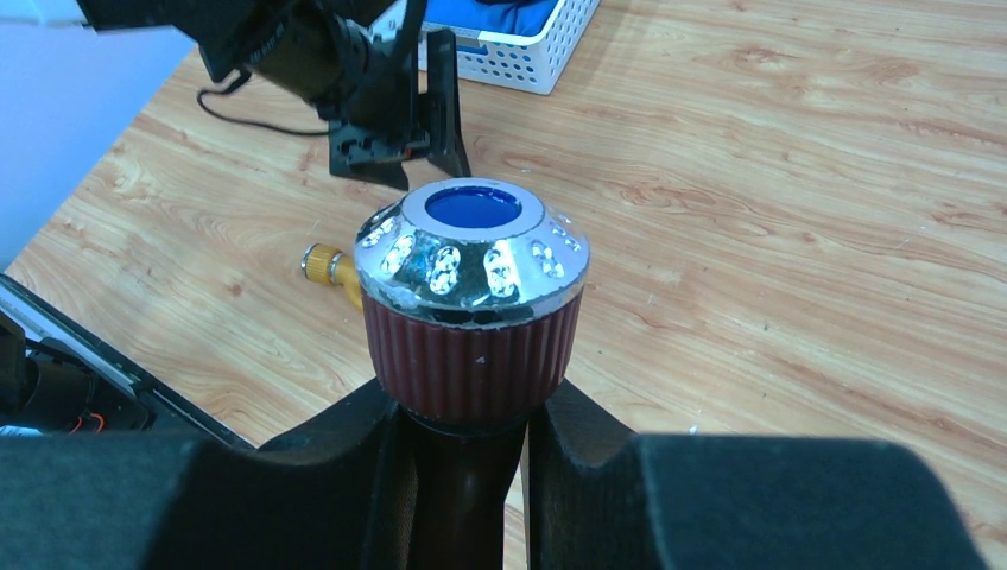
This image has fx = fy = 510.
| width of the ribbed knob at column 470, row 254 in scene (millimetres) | 34 |
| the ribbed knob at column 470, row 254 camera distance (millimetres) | 76 |
